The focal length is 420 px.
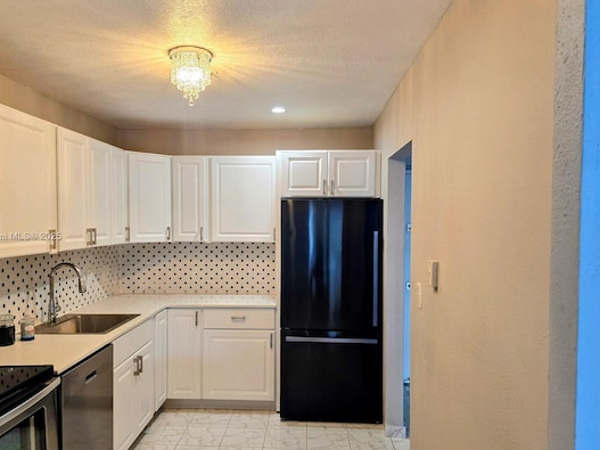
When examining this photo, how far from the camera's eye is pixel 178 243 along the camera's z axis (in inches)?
154

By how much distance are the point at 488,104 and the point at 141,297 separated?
3286 millimetres

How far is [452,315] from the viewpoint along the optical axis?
5.20ft

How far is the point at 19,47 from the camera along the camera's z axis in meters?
1.99

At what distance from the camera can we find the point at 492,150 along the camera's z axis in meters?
1.23

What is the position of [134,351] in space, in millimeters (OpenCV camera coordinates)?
(-1127, 862, 2758)

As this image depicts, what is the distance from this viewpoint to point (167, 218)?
11.8ft

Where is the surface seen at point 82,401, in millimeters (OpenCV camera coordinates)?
(-1113, 903, 2049)

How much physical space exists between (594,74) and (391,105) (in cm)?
237

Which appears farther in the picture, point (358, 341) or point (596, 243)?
point (358, 341)

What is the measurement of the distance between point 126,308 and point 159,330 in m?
0.32

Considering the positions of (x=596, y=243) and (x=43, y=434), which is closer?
(x=596, y=243)

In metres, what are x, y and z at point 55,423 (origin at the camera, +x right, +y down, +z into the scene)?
(-1.12, 0.91, 1.82)

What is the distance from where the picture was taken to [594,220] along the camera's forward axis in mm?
620

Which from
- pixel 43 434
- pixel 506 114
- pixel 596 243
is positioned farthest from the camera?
pixel 43 434

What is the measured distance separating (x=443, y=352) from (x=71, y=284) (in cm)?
268

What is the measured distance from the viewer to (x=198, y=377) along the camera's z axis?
3.39m

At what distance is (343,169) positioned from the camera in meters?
3.34

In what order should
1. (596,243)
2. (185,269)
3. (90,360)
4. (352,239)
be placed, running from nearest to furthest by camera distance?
(596,243) < (90,360) < (352,239) < (185,269)

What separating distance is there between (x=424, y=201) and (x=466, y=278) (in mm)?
658

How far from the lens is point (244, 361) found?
3401 mm

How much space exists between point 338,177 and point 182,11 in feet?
6.21
